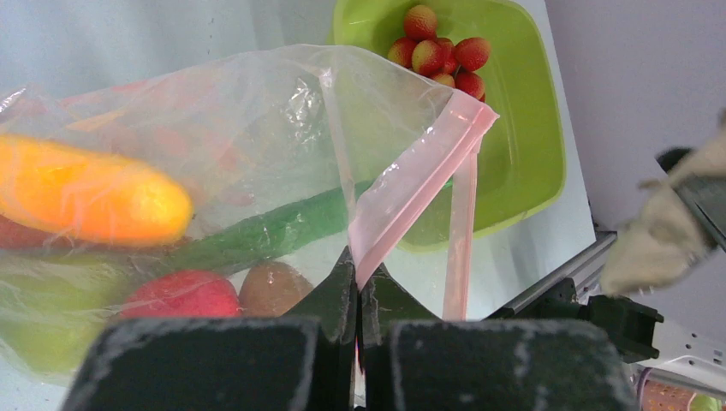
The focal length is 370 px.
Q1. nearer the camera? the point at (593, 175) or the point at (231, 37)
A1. The point at (231, 37).

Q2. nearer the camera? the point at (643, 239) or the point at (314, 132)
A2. The point at (643, 239).

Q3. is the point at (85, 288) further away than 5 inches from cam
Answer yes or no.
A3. Yes.

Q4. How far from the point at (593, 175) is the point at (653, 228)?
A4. About 23.6 inches.

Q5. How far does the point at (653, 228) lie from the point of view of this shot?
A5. About 9.7 inches.

